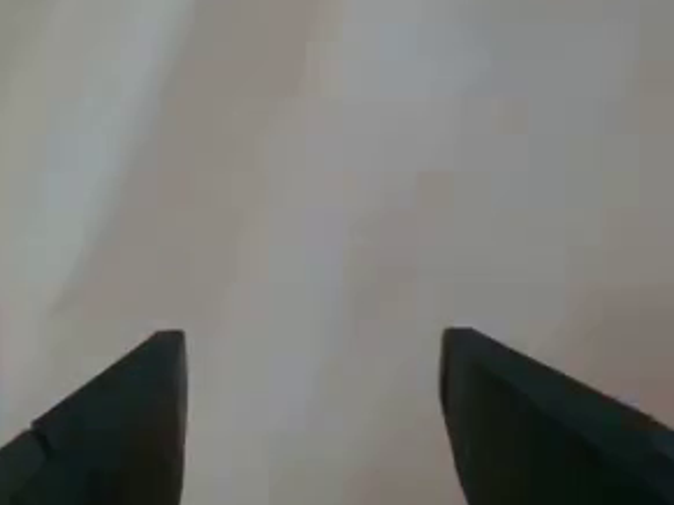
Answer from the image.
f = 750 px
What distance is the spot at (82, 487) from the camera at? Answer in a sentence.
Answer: The spot at (82, 487) sits 6.2 cm from the camera.
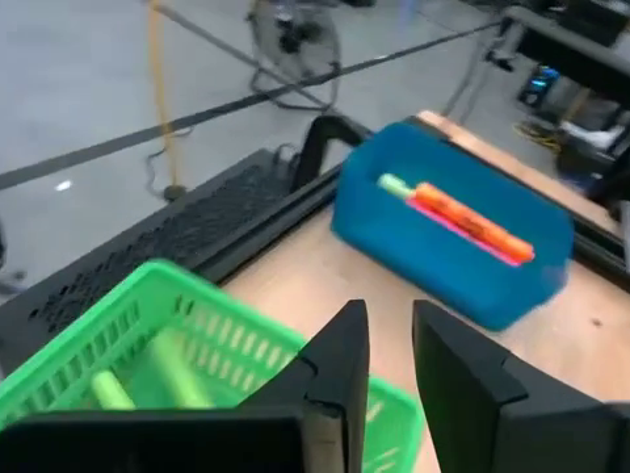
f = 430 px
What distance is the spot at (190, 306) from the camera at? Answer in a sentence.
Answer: The spot at (190, 306) sits 21.2 cm from the camera.
